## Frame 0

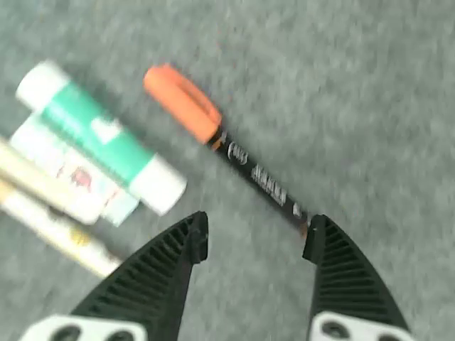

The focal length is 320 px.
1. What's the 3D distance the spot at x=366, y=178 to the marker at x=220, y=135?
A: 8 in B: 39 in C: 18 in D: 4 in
D
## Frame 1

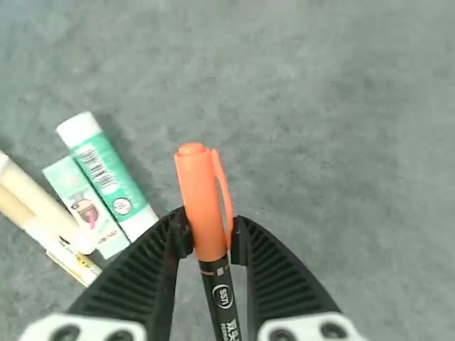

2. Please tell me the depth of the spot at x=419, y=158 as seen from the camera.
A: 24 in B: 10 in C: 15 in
B
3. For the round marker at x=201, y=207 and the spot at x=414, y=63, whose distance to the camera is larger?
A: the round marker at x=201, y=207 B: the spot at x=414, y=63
B
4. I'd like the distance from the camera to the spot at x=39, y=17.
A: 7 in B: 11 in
A
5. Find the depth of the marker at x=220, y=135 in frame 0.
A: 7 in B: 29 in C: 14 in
A
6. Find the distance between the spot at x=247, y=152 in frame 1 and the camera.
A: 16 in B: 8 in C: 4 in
B
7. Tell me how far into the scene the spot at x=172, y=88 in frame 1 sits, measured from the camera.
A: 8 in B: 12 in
A
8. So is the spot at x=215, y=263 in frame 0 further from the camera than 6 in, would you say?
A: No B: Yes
B
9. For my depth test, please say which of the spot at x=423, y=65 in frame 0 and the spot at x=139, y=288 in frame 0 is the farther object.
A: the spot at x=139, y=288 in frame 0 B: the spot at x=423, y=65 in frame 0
B
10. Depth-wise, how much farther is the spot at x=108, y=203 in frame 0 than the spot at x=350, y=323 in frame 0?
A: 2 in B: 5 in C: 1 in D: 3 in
D
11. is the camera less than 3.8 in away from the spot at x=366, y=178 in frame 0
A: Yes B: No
B
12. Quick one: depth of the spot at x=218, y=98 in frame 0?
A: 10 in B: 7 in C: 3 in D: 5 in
B
